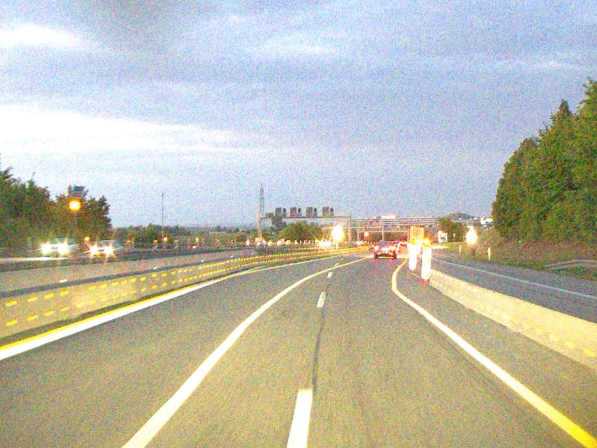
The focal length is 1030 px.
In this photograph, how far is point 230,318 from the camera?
19.7m

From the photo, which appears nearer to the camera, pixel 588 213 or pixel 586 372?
pixel 586 372

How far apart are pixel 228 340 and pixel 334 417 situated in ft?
21.2

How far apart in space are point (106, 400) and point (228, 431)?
178cm

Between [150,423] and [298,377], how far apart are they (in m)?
3.13

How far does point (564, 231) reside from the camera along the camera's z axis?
241ft

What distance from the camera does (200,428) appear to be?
8.31 metres

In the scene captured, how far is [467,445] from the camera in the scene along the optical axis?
7715 millimetres

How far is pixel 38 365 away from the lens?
40.4 feet

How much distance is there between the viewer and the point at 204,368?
12135 mm

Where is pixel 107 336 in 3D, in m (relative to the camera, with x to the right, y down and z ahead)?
(-2.87, 1.63, 15.77)

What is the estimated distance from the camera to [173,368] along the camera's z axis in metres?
12.0

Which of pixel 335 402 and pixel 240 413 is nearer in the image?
pixel 240 413

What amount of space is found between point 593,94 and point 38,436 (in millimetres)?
61198

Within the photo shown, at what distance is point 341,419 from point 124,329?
29.3ft

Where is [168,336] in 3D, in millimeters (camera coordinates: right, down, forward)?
(-1994, 1648, 15962)

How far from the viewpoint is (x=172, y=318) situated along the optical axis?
19.4 meters

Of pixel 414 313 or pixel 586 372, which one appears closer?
pixel 586 372

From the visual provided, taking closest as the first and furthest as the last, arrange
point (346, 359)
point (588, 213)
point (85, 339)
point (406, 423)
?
point (406, 423)
point (346, 359)
point (85, 339)
point (588, 213)

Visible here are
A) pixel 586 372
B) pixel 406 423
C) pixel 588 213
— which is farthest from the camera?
pixel 588 213

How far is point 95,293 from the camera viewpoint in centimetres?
2062

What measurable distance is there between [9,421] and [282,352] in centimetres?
564

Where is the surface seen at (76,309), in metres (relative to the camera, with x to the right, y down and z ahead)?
(-4.05, 1.48, 19.11)
